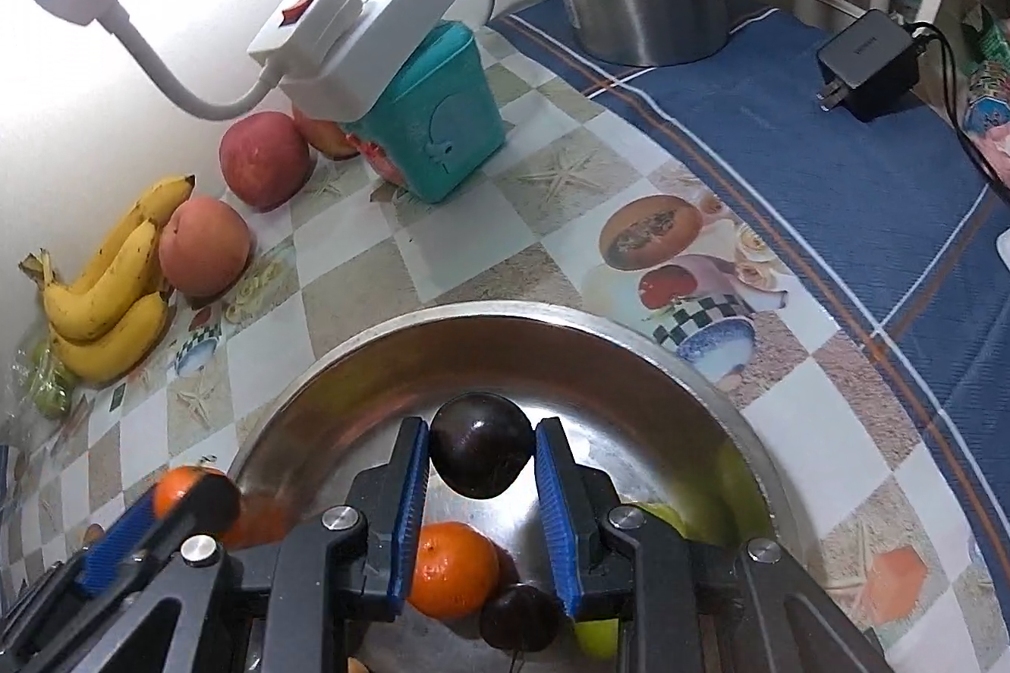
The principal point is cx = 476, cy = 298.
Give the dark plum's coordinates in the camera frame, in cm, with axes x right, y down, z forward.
(0.1, 3.6, 11.2)
